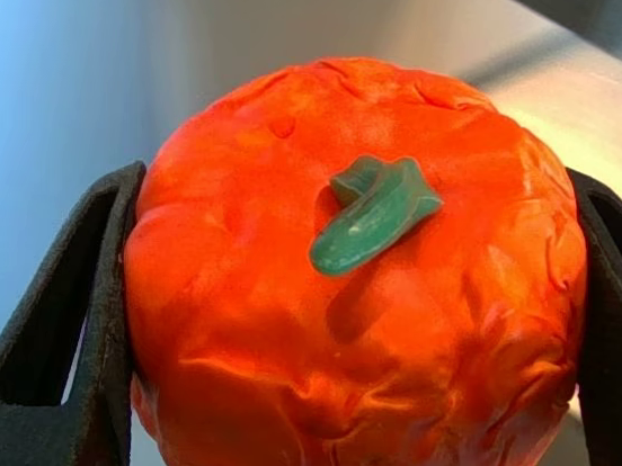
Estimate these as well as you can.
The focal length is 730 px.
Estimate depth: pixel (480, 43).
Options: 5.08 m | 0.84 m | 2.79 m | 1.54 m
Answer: 1.54 m
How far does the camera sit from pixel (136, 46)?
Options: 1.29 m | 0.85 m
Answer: 0.85 m
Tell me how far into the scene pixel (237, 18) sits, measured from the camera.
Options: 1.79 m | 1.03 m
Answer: 1.03 m
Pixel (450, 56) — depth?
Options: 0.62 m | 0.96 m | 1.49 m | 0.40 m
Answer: 1.49 m
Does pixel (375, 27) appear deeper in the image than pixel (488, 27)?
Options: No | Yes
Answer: No
